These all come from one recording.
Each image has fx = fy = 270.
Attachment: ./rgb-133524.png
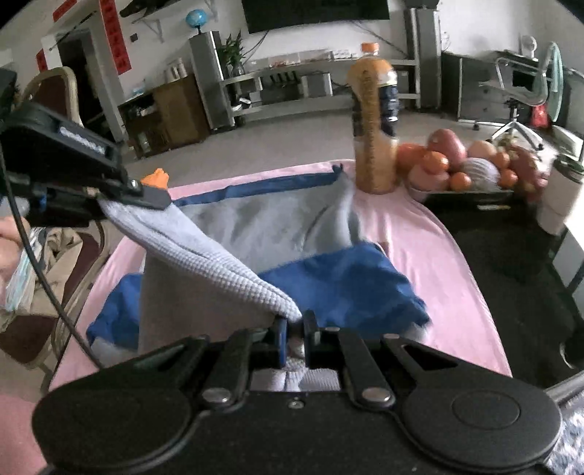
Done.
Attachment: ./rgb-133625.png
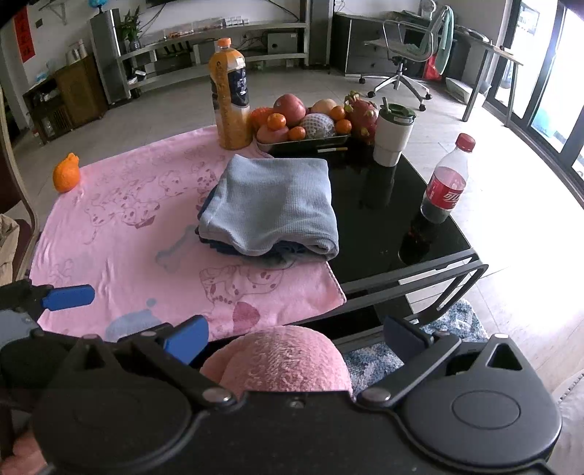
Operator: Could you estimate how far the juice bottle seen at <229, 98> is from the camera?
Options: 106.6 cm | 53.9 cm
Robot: 53.9 cm
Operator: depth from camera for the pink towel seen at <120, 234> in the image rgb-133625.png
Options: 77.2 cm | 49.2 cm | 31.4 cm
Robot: 49.2 cm
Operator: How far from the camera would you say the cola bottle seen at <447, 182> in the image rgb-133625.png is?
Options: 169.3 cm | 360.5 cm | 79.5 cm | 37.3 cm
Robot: 37.3 cm
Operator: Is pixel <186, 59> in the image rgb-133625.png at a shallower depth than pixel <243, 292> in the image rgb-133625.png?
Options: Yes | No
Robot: No
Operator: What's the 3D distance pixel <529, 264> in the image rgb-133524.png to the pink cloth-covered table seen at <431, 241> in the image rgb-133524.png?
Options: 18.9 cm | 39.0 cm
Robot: 18.9 cm
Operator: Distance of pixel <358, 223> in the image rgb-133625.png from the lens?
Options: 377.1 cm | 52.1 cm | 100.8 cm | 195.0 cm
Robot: 52.1 cm
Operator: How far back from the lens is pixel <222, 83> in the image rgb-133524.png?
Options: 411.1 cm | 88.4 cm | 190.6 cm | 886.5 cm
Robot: 190.6 cm
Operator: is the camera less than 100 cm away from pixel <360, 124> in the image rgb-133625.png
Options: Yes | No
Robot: Yes
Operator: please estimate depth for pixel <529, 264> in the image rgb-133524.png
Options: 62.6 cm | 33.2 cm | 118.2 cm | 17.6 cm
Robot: 33.2 cm
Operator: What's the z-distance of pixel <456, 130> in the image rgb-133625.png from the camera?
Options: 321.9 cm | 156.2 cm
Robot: 156.2 cm
